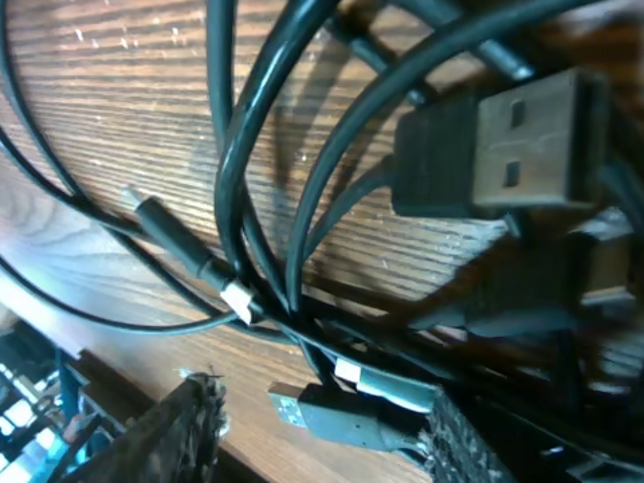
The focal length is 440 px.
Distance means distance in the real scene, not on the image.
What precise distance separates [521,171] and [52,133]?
17.8cm

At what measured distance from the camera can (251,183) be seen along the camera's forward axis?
11.1cm

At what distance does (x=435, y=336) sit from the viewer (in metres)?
0.101

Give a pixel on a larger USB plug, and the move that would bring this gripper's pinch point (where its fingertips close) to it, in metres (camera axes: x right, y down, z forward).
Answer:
(511, 132), offset (0.022, -0.048, -0.041)

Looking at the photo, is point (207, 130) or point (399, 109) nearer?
point (399, 109)

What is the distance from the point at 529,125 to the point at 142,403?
0.397m

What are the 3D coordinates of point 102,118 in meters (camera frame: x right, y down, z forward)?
(-0.069, -0.039, 0.138)

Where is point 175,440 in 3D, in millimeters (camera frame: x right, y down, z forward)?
(-25, 34, 74)

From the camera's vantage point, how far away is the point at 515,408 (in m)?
0.083

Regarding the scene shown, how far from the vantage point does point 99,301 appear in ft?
0.924

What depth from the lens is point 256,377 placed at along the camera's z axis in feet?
0.612

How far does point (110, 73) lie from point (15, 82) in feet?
0.231

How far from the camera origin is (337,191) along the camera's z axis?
0.094m

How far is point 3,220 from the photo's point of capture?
32.5cm

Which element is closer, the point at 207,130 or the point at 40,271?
the point at 207,130

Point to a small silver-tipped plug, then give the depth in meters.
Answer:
(338, 416), 0.125 meters

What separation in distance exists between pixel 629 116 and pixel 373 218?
4.9 cm

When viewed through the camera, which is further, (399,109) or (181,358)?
(181,358)

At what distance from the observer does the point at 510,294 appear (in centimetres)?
7.2
